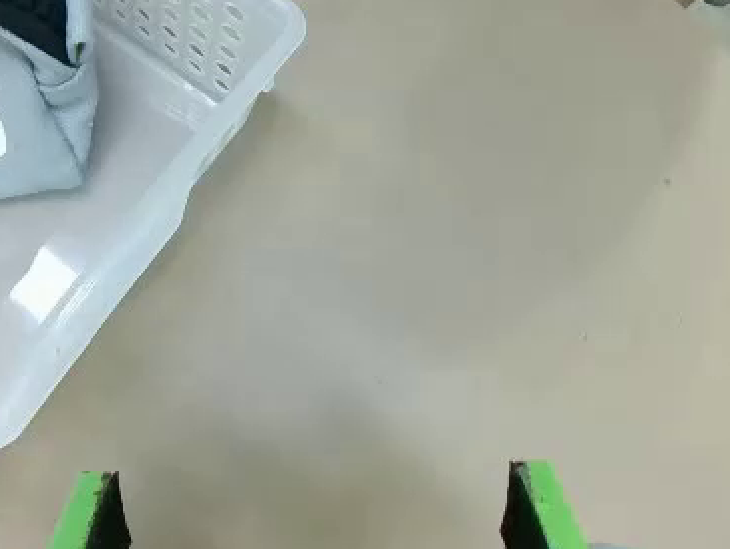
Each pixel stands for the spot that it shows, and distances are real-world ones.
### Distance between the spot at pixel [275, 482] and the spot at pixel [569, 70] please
Close to 21 centimeters.

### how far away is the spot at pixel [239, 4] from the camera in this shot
The depth is 20 centimeters.

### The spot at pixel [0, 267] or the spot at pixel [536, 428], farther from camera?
That's the spot at pixel [536, 428].

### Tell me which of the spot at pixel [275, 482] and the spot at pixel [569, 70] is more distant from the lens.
the spot at pixel [569, 70]

